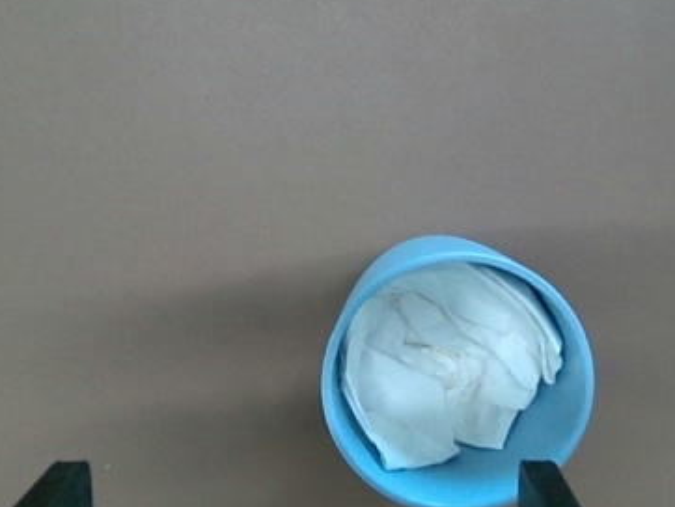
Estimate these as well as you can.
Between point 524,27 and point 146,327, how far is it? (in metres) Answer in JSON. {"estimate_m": 0.206}
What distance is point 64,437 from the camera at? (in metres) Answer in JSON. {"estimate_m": 0.330}
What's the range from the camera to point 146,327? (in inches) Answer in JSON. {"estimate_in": 12.6}
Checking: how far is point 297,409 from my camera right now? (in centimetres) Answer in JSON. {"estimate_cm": 32.4}
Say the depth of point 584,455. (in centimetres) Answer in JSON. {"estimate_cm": 32.2}
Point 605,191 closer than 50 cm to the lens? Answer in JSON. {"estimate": true}
